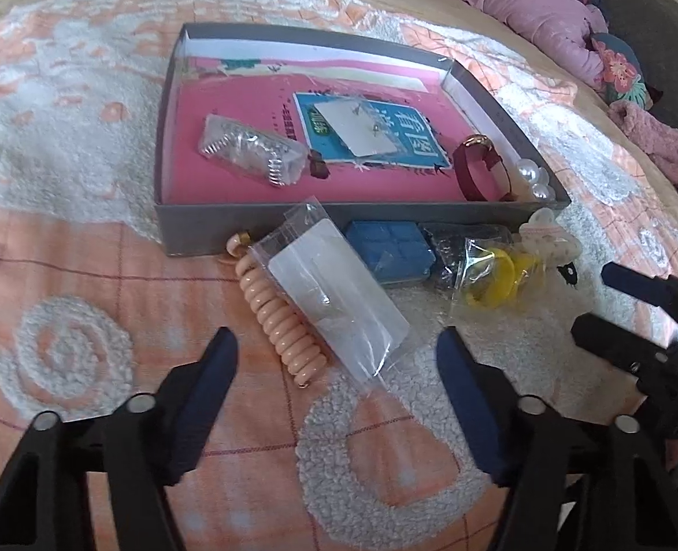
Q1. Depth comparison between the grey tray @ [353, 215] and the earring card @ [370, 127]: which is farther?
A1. The earring card.

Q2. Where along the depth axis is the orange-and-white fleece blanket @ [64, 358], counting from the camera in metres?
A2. Around 0.121 m.

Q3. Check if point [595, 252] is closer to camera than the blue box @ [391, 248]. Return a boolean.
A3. False

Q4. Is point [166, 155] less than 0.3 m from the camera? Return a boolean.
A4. True

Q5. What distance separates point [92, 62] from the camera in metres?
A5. Around 0.233 m.

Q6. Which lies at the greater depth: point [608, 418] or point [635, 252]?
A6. Point [635, 252].

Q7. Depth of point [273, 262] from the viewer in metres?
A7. Around 0.147 m.

